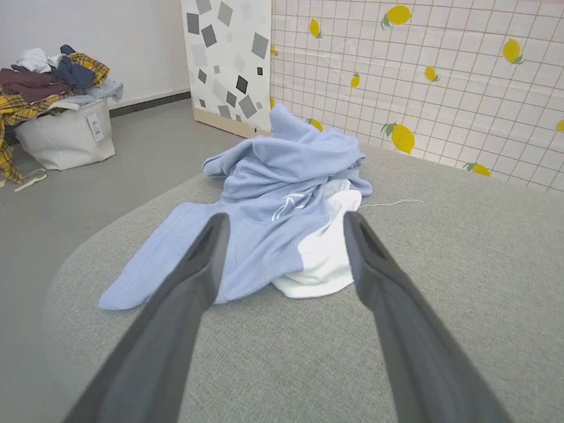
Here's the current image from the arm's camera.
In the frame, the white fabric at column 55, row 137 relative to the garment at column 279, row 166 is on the left.
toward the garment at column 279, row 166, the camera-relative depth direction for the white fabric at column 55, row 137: closer
